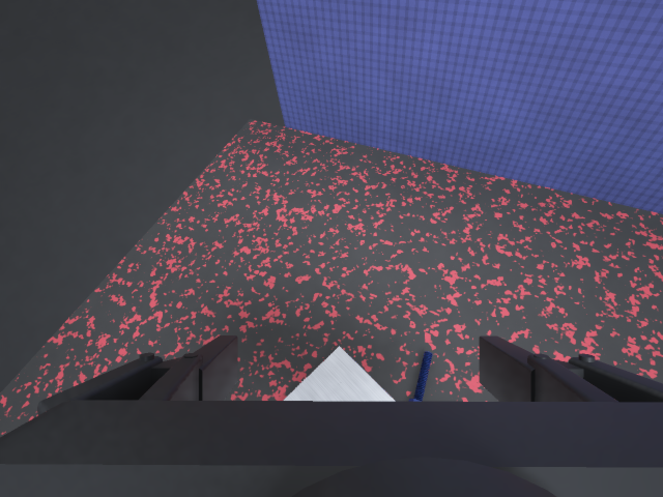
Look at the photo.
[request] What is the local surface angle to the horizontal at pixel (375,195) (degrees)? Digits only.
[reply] 0
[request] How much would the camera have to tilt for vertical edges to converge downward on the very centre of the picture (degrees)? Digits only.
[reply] 35
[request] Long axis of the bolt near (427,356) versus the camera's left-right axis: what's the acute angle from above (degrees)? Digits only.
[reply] 70
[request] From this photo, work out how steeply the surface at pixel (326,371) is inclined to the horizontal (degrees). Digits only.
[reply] 0
